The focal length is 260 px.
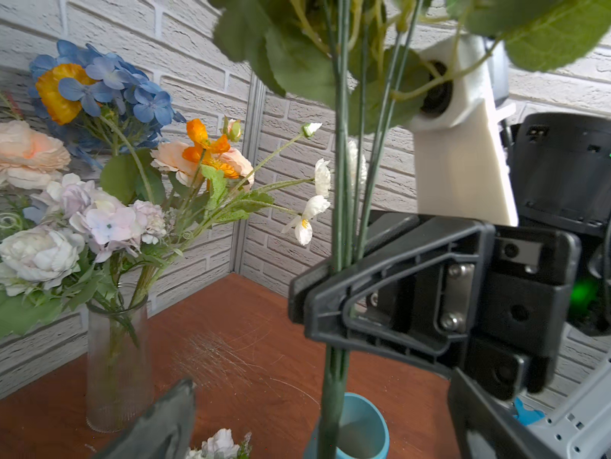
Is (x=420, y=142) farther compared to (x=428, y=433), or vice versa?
(x=428, y=433)

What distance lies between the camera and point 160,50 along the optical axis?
0.500 metres

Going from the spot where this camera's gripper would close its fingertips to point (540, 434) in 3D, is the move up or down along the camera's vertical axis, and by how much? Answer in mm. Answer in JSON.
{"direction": "down", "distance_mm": 206}

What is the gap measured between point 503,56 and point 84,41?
53.6 cm

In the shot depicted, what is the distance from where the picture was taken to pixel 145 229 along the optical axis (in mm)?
308

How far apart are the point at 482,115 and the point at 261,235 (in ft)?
2.557

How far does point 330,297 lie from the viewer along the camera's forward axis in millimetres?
90

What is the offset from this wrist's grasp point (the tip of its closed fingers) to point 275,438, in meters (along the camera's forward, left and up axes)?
(0.340, 0.056, -0.280)

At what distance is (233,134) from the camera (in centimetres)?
40.3

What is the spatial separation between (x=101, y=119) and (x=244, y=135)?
437 millimetres

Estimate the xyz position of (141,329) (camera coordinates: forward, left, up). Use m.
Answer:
(0.389, 0.238, -0.136)

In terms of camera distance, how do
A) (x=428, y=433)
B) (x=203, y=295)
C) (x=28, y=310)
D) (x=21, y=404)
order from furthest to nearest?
(x=203, y=295) → (x=428, y=433) → (x=21, y=404) → (x=28, y=310)

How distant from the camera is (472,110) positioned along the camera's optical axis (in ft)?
0.349

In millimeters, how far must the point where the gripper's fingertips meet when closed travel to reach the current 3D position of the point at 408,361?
41

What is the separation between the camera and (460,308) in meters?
0.107

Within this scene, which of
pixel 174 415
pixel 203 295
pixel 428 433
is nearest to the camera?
pixel 174 415

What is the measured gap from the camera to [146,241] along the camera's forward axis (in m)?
0.318

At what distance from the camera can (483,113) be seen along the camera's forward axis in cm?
10.6

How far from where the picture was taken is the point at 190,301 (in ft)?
2.295

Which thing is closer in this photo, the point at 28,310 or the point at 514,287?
the point at 514,287

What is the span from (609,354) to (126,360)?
2.177 ft

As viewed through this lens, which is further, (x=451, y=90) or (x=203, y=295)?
(x=203, y=295)

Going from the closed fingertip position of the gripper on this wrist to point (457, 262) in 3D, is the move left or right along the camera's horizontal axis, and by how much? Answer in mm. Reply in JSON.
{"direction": "right", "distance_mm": 60}

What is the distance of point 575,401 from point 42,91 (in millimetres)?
751

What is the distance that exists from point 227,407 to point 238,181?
375 mm

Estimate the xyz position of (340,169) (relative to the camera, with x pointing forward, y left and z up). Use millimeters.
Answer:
(95, -13, 20)

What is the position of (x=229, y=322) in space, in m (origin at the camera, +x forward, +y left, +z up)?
(0.656, 0.189, -0.220)
